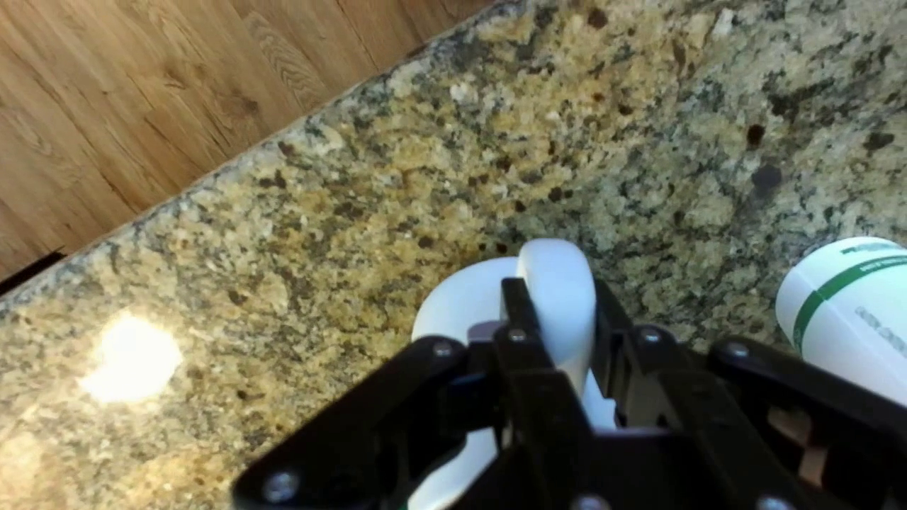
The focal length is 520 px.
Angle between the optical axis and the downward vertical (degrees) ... 27
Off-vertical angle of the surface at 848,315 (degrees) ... 7
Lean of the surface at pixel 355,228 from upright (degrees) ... 90
